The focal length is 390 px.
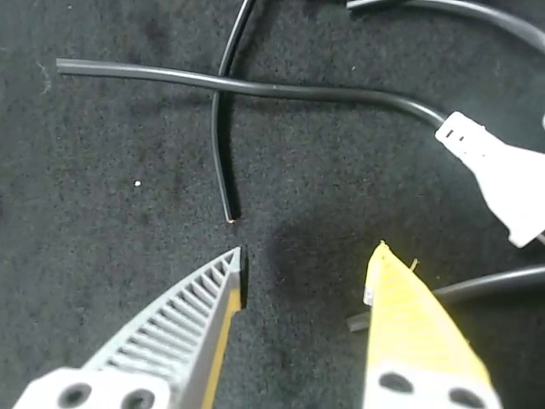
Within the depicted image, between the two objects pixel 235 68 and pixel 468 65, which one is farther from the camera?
pixel 235 68

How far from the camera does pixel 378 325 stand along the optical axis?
9.1cm

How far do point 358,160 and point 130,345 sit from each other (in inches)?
3.35

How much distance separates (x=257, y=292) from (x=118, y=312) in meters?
0.057

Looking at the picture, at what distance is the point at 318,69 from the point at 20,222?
0.451 ft

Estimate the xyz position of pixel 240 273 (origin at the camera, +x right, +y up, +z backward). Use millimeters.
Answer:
(-7, -21, -111)

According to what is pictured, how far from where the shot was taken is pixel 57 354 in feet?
0.521

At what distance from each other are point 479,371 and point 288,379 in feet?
0.234

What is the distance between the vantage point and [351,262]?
0.127m

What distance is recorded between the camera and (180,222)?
0.472 feet

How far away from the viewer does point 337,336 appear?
12.8 cm

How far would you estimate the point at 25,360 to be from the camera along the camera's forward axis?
0.536 feet

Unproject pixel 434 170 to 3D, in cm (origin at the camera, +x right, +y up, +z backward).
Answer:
(5.3, 0.9, -12.0)

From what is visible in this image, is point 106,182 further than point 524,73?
Yes

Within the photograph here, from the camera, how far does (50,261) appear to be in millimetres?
160

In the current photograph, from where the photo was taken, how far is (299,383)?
0.131 meters

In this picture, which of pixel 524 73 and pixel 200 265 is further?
pixel 200 265
